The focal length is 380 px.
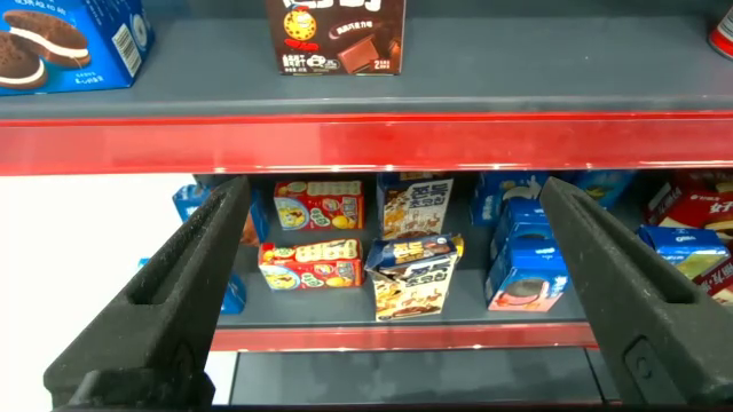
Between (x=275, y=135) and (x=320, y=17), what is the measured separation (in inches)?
3.20

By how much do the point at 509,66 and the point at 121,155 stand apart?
28.7 centimetres

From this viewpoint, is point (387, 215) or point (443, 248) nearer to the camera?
point (443, 248)

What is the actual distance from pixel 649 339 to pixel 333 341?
0.544 m

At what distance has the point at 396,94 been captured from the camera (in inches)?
10.17

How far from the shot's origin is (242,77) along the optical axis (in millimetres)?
274

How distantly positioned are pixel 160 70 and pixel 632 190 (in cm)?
77.4

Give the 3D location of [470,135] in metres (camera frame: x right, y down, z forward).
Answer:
(0.071, -0.050, 0.255)

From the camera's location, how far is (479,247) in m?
0.644

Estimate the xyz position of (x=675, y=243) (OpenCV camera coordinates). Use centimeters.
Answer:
(41.8, 4.6, 50.2)

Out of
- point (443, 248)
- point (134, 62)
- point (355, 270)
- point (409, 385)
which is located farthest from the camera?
point (409, 385)

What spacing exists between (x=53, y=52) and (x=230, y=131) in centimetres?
12.5

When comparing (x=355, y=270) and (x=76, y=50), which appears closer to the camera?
(x=76, y=50)

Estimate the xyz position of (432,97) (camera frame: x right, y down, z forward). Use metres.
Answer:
(0.045, -0.076, 0.254)

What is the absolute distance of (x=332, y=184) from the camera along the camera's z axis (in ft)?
2.000

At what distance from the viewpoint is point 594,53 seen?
29.1 cm

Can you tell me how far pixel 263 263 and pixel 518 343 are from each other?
0.411 metres

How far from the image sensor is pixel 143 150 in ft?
0.845

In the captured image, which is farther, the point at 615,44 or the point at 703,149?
the point at 615,44

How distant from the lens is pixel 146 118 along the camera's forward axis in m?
0.250

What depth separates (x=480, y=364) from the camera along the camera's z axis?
0.895 m

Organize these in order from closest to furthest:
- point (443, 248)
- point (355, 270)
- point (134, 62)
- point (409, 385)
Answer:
point (134, 62) < point (443, 248) < point (355, 270) < point (409, 385)

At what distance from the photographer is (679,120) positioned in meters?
0.252
